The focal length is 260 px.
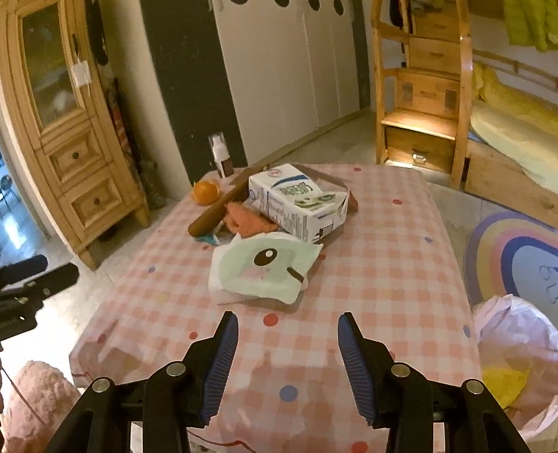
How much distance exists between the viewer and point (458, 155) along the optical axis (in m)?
1.024

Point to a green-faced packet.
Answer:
(263, 270)

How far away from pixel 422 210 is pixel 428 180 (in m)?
1.060

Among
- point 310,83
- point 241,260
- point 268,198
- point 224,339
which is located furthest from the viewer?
point 310,83

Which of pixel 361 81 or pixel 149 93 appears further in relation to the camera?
pixel 361 81

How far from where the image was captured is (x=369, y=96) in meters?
2.426

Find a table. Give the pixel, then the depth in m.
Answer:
(391, 263), 0.273 m

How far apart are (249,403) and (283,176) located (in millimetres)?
250

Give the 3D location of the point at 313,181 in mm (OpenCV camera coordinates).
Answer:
(42, -56, 319)

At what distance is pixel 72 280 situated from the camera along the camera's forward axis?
0.156m

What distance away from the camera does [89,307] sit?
87.8 cm

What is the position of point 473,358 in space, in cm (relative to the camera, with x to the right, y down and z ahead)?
(18.3, 11.8, 17.2)

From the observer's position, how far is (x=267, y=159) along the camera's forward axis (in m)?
1.587

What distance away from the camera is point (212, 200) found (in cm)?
44.4

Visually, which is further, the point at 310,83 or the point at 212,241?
the point at 310,83

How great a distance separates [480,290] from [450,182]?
0.690 metres

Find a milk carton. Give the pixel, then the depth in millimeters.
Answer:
(299, 202), 269 millimeters

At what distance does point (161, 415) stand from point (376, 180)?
44.5 centimetres

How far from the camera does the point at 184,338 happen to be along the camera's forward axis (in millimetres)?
236

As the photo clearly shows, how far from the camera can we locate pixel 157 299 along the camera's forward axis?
0.285 metres
